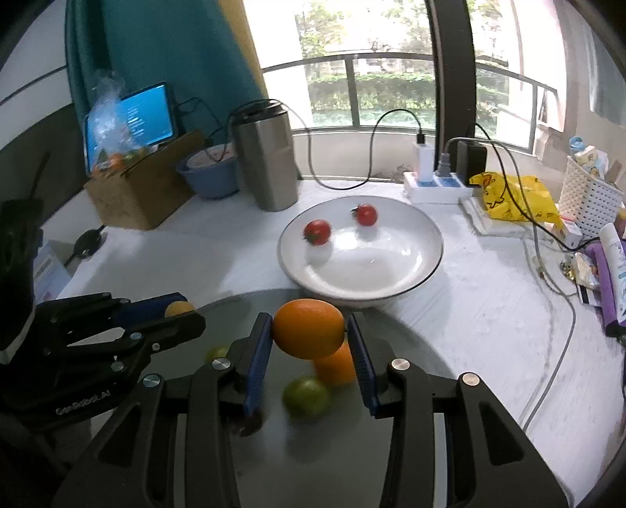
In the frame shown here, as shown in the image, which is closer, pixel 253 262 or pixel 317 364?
pixel 317 364

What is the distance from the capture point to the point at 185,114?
1.519 feet

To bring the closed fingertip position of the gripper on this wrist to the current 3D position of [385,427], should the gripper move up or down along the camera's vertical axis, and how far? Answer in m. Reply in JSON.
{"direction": "down", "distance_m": 0.081}

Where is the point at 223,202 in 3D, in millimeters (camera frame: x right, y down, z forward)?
(-164, -102, 433)

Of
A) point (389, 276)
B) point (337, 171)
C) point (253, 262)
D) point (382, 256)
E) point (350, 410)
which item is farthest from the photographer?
point (337, 171)

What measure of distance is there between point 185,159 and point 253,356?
19.13 inches

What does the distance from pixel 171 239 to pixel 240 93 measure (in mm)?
278

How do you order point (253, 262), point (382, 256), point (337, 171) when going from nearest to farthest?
1. point (382, 256)
2. point (253, 262)
3. point (337, 171)

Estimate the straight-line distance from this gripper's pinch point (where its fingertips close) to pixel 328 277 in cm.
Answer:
11.8

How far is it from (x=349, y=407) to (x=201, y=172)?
1.321ft

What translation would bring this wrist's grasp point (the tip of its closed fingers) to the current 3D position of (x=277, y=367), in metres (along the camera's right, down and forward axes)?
(-0.026, 0.054, 0.050)

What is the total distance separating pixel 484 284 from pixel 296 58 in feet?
6.394

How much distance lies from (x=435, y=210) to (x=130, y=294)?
17.91 inches

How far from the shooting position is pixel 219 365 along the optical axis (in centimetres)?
7.4

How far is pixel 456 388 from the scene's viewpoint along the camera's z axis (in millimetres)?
62

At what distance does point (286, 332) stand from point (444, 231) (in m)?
0.259

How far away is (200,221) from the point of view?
1.272 feet

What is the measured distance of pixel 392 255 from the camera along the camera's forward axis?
0.826ft

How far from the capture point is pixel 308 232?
27.5cm

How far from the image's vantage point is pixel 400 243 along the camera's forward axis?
0.866ft

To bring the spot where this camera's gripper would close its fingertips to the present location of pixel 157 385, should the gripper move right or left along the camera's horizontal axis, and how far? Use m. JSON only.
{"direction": "left", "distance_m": 0.051}

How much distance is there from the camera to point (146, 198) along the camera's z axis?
36.5 cm

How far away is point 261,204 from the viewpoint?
0.377m

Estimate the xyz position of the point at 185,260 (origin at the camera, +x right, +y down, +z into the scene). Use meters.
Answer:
(-0.176, 0.006, 0.311)

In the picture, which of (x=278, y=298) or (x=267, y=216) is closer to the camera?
(x=278, y=298)

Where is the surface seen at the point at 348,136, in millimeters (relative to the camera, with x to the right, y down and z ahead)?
(303, -919, 1686)

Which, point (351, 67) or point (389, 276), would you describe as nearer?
point (389, 276)
